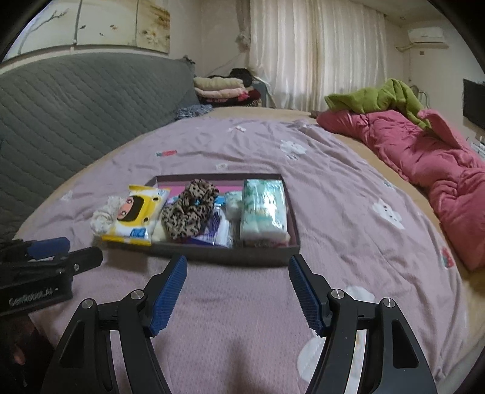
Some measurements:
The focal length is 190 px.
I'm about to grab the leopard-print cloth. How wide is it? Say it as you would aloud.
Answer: fifty-eight millimetres
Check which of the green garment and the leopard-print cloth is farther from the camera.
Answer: the green garment
